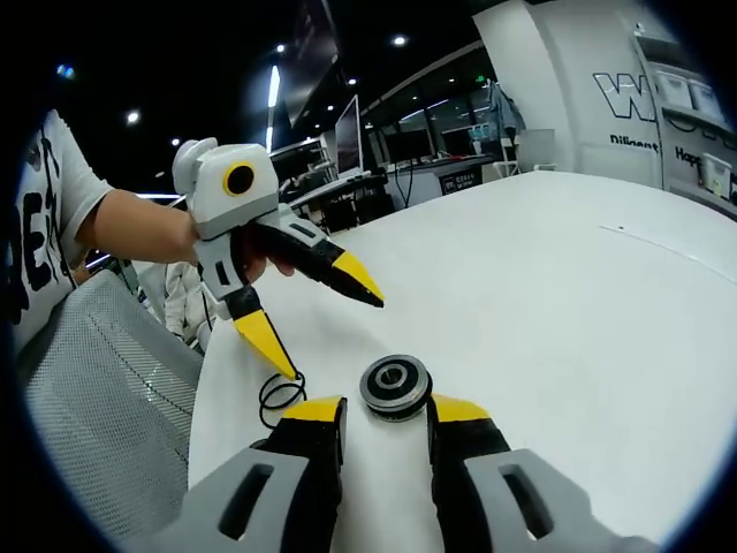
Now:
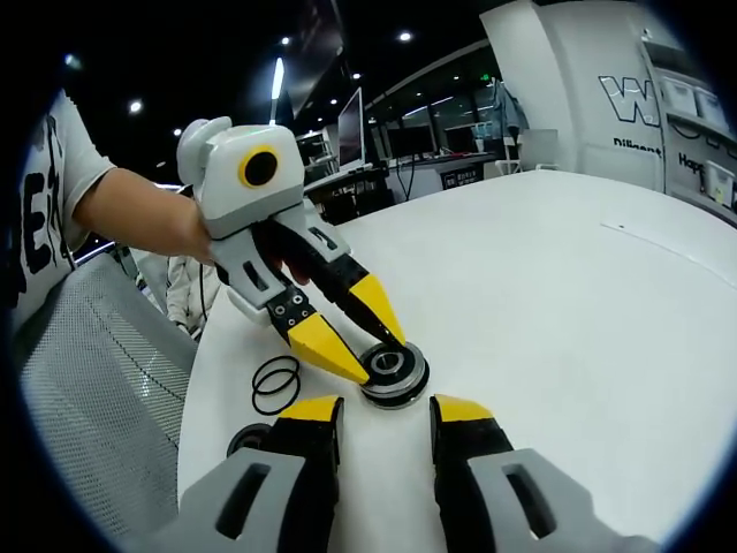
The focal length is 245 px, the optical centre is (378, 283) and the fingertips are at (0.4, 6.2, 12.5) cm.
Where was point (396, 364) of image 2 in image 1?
[400, 379]
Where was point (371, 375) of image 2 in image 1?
[375, 389]
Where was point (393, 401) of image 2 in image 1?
[397, 415]
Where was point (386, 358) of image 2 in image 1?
[390, 373]
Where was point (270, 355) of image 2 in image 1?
[275, 370]
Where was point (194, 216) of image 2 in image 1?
[187, 225]
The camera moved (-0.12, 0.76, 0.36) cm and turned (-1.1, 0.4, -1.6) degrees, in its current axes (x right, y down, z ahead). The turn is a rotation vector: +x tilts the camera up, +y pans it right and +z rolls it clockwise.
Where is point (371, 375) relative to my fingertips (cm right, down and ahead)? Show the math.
Same point in image 1: (375, 389)
Lens distortion: small
Corrected for the turn = (375, 389) rotated by (1.1, -0.4, 1.6) degrees = (370, 383)
Parallax in y = 383 - 375 = 8 px, too small to triangulate
Depth: about 13.2 cm
Right of the camera: about -0.4 cm
Down from the camera: about 5.2 cm
From the fingertips = (right, down, depth) - fingertips = (-0.4, 5.2, 13.2) - (0.4, 6.2, 12.5) = (-0.8, -1.0, 0.7) cm
Between the fingers? maybe
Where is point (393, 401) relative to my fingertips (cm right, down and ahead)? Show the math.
Same point in image 1: (397, 415)
Lens distortion: too large to triangulate
Depth: about 12.4 cm
Right of the camera: about 0.8 cm
Down from the camera: about 6.5 cm
From the fingertips = (right, down, depth) - fingertips = (0.8, 6.5, 12.4) - (0.4, 6.2, 12.5) = (0.4, 0.3, -0.1) cm
Between the fingers? yes
